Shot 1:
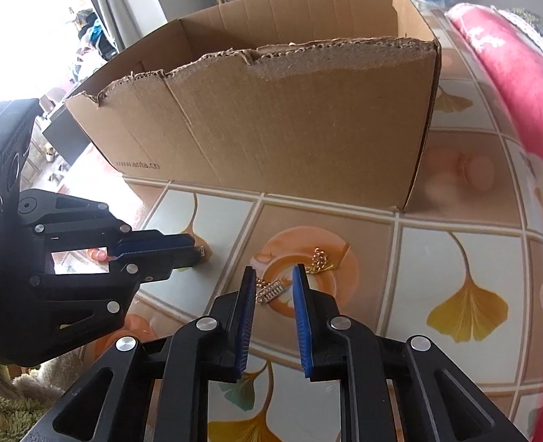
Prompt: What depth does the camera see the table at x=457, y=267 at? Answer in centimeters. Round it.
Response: about 12 cm

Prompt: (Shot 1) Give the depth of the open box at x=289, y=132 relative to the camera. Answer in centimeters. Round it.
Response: about 13 cm

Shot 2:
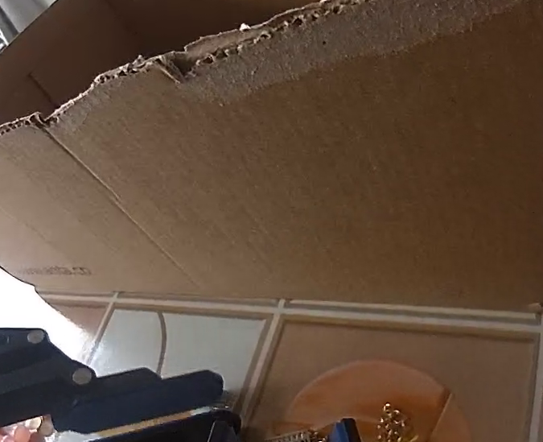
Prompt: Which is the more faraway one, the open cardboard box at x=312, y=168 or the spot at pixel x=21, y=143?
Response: the spot at pixel x=21, y=143

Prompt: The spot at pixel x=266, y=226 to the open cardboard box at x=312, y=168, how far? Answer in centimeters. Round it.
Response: about 3 cm

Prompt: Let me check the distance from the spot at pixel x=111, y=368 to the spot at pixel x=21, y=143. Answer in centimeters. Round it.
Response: about 11 cm

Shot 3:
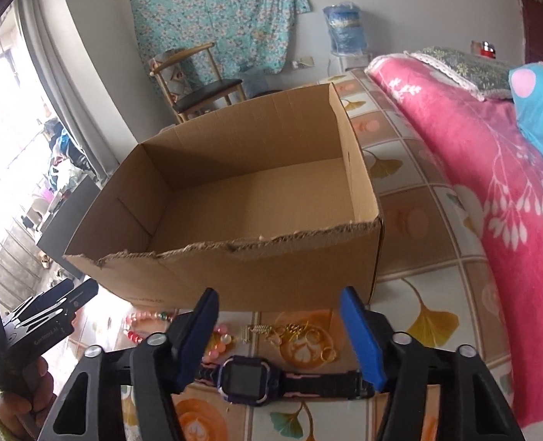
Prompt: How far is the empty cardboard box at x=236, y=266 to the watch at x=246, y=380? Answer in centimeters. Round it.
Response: about 9 cm

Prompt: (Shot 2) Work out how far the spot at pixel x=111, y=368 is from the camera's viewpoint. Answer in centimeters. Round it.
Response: about 21 cm

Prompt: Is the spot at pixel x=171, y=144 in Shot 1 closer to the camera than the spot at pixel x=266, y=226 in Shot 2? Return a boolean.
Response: false

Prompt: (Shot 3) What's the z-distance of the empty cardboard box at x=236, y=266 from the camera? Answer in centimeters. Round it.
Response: about 13 cm

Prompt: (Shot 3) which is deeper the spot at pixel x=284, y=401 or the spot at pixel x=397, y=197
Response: the spot at pixel x=397, y=197

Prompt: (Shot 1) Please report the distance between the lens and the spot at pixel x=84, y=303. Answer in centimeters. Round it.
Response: about 10 cm

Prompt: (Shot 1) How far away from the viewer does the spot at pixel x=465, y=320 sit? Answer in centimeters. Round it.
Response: about 11 cm

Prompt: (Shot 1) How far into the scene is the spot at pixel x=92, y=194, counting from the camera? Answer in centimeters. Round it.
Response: about 26 cm

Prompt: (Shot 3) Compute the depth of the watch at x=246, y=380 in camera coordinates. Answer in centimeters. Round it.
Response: about 14 cm

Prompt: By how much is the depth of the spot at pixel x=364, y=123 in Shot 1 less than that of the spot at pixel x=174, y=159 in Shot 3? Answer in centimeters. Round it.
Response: 21 cm

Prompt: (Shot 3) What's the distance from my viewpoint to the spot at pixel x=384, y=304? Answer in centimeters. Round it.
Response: about 16 cm

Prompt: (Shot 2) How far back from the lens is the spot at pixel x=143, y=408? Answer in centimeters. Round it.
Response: about 16 cm

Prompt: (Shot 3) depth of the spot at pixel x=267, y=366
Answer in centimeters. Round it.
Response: about 15 cm

